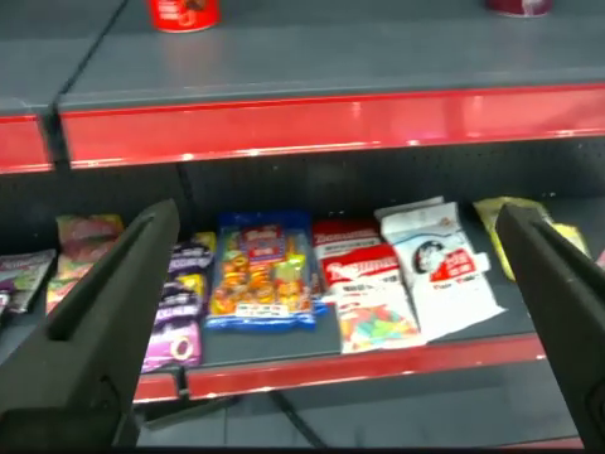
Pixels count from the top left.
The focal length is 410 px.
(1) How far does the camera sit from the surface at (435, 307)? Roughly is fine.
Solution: The depth is 25 in.
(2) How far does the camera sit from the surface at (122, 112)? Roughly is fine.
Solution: The depth is 11 in.
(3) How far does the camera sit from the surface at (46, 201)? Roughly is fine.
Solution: The depth is 28 in.
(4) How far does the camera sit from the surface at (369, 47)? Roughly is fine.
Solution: The depth is 14 in.
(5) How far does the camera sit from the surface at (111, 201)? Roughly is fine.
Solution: The depth is 28 in.
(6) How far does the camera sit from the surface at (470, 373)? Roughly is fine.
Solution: The depth is 39 in.
